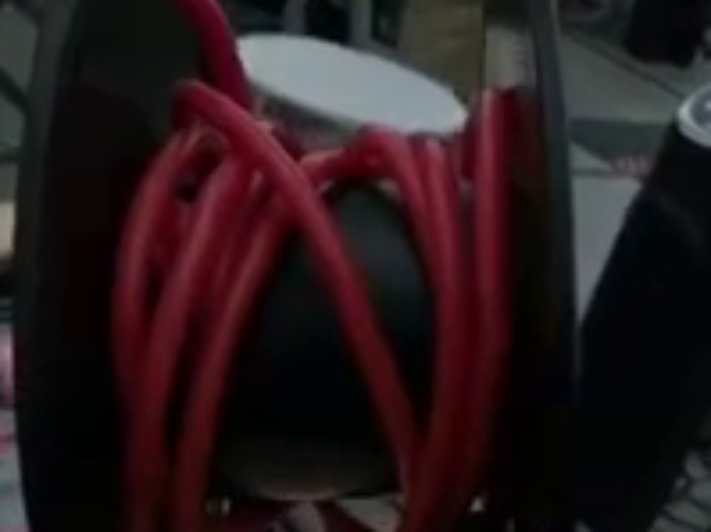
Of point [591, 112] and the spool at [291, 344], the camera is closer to the spool at [291, 344].
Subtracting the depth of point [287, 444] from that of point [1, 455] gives 0.465 meters.
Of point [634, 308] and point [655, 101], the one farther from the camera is point [655, 101].
